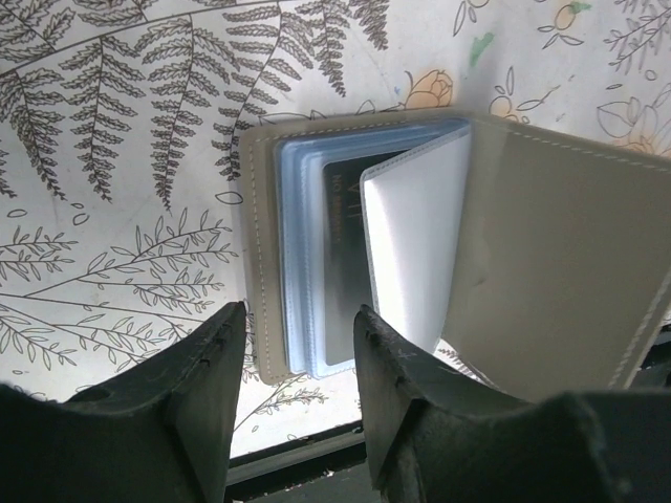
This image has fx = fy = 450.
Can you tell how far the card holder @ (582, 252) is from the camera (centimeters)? approximately 14.5 centimetres
